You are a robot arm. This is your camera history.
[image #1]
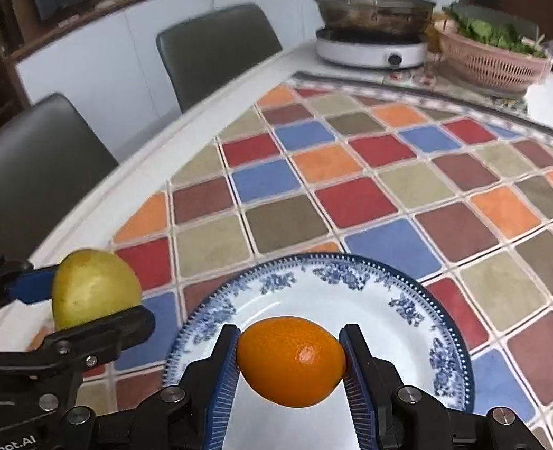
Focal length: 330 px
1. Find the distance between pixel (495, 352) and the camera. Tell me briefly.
The camera is separated from pixel (495, 352) by 19.1 centimetres.
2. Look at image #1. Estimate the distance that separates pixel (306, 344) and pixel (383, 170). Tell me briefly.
Measured in 3D, the distance from pixel (306, 344) to pixel (383, 170) is 30.0 centimetres.
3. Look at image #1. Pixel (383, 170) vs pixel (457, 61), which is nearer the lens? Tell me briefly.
In the comparison between pixel (383, 170) and pixel (457, 61), the closer to the camera is pixel (383, 170).
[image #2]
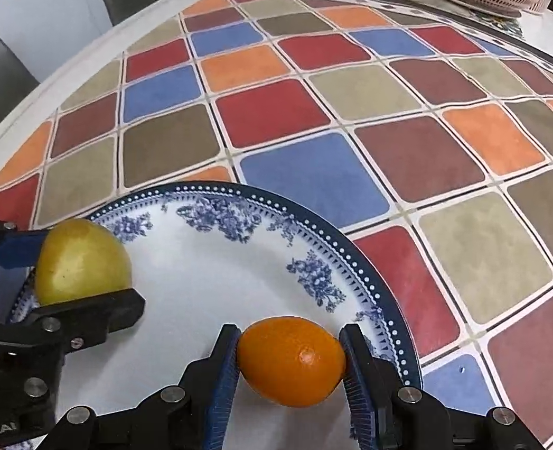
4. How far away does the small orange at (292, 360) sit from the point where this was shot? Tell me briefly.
The small orange at (292, 360) appears at a camera distance of 9.2 centimetres.
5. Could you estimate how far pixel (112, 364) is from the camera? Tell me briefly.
Along the camera's viewing axis, pixel (112, 364) is 13.1 centimetres out.
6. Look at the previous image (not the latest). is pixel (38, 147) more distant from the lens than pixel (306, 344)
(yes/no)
yes
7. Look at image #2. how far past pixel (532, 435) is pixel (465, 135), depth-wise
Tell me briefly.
Pixel (465, 135) sits deeper in the scene than pixel (532, 435), by 15.0 centimetres.
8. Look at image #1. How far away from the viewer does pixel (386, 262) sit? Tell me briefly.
The camera sees pixel (386, 262) at a depth of 26.6 centimetres.
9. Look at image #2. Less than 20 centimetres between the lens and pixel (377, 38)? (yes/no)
no
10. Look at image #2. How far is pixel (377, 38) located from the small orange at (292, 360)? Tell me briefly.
The distance of pixel (377, 38) from the small orange at (292, 360) is about 31.2 centimetres.
